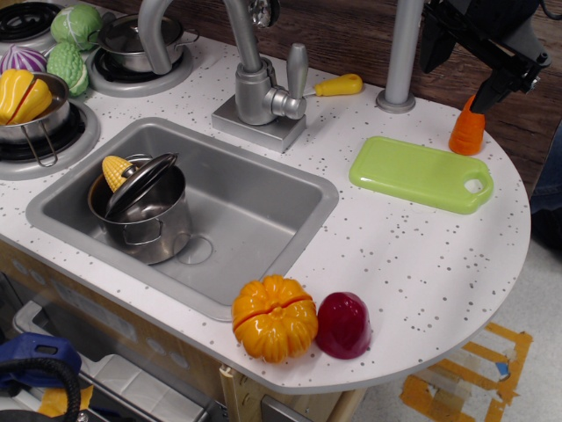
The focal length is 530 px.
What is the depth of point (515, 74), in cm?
37.1
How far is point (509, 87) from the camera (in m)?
0.39
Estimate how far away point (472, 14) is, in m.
0.37
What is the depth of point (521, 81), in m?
0.37
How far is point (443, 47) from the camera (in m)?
0.43
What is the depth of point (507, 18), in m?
0.35
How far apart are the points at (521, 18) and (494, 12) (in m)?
0.03
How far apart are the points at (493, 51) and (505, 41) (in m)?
0.02
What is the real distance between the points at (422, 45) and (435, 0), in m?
0.03
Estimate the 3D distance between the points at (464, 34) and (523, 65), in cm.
4.9
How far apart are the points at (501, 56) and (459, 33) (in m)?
0.04
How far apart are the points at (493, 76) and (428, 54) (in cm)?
6.1
